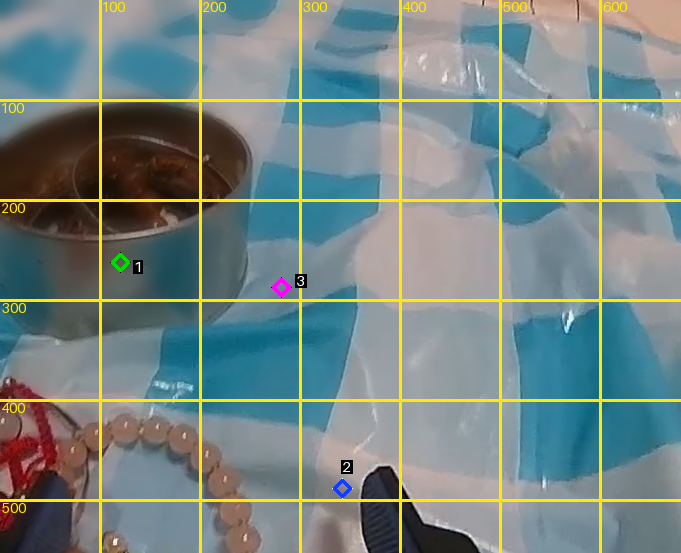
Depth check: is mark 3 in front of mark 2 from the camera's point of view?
no
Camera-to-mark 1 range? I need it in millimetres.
166 mm
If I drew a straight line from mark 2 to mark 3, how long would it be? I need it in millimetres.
88 mm
